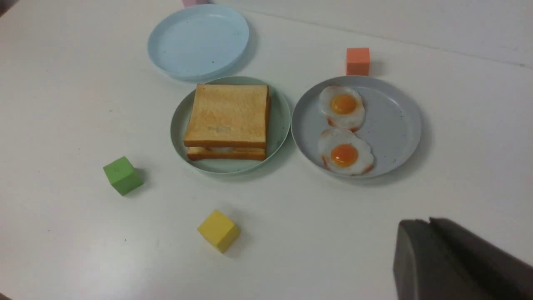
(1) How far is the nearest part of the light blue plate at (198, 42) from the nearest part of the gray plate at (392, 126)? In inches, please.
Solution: 6
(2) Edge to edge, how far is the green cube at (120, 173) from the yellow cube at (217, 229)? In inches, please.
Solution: 5
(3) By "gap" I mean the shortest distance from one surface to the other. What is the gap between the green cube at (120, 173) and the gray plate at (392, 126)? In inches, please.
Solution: 9
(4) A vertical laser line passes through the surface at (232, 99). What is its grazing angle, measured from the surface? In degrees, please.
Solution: 84
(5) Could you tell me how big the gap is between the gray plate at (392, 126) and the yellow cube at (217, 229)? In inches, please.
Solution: 6
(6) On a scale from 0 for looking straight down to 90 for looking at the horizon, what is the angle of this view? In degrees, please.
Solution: 33
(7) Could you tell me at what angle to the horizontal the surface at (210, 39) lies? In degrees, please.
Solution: 1
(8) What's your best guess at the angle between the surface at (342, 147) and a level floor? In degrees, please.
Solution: 9
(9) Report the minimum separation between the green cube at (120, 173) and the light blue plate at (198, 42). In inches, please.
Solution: 7
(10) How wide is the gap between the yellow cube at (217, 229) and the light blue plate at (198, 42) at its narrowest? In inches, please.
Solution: 10
